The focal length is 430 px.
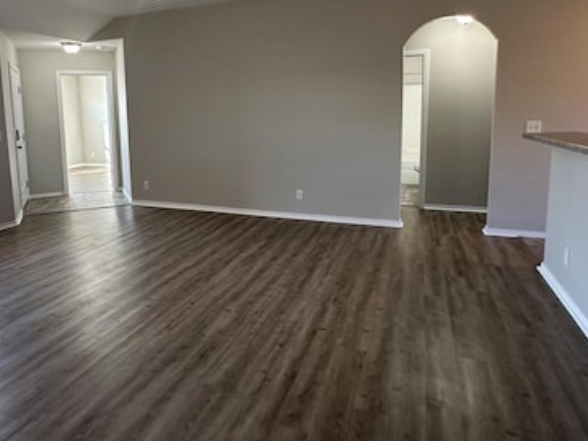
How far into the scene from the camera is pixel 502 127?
15.1 ft

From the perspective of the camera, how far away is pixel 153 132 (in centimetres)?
589

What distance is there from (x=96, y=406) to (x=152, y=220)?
11.7ft

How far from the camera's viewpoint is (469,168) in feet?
19.2

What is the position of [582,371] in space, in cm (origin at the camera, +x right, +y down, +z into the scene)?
(146, 75, 255)

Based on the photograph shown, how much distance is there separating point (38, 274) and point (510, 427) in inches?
139

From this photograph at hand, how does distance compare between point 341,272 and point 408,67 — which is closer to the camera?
point 341,272

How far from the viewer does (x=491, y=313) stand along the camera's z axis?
124 inches

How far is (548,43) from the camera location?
431cm

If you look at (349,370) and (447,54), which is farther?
(447,54)

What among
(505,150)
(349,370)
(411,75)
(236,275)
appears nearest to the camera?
(349,370)

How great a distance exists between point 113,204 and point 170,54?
243 cm

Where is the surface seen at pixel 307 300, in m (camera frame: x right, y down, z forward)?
(0.07, 0.56, 3.28)

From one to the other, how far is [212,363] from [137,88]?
465 cm

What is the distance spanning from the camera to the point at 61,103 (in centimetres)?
659

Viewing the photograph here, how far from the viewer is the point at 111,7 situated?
193 inches

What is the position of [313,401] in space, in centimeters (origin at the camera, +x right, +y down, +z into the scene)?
(7, 85, 221)

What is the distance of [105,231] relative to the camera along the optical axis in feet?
16.0

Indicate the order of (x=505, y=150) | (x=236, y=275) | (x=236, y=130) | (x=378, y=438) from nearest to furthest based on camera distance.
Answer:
(x=378, y=438) → (x=236, y=275) → (x=505, y=150) → (x=236, y=130)

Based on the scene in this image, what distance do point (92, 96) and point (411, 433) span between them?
991cm

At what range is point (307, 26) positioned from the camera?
192 inches

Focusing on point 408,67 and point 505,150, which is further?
point 408,67

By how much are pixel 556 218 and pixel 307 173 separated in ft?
8.64
